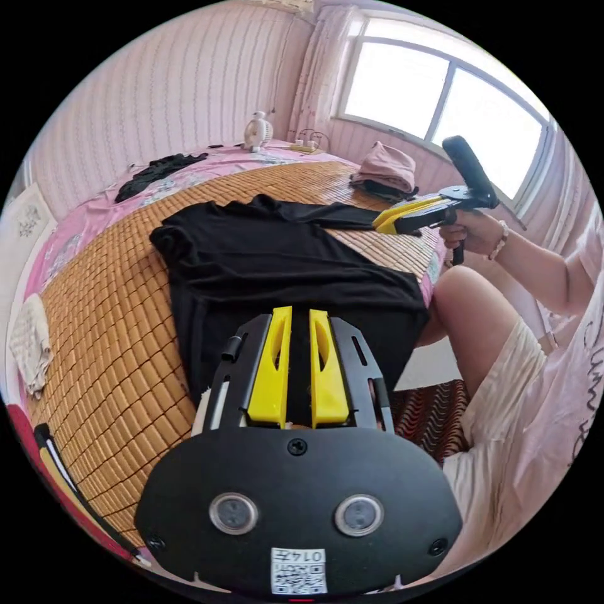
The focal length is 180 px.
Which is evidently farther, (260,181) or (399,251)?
(260,181)

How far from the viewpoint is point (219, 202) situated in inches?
20.44

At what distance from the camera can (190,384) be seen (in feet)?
0.730

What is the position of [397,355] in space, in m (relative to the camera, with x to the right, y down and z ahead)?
(0.193, 0.099, 0.327)

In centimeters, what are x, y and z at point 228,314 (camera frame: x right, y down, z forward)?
(-13.4, 1.2, 29.5)

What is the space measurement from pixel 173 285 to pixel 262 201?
1.259 ft

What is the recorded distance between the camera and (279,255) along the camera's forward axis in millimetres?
394

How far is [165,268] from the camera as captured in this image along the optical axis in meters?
0.330

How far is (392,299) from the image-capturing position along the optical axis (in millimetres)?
374

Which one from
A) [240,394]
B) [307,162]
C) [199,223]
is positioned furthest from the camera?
[307,162]

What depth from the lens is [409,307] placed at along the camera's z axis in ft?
1.234

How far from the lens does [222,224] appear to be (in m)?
0.439

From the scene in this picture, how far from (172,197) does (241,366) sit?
85.5 cm

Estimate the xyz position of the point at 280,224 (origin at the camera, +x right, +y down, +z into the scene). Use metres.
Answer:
(-0.065, -0.236, 0.466)

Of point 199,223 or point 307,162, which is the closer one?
point 199,223

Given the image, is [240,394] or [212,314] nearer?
[240,394]

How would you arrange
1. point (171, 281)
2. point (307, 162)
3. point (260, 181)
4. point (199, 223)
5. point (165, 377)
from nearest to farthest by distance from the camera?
point (165, 377) → point (171, 281) → point (199, 223) → point (260, 181) → point (307, 162)

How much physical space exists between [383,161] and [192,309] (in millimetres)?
974

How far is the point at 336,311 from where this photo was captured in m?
0.335

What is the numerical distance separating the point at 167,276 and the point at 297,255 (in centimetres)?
30.3

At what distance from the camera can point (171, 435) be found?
178 mm

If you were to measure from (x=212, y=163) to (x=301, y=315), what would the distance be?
118.8 centimetres
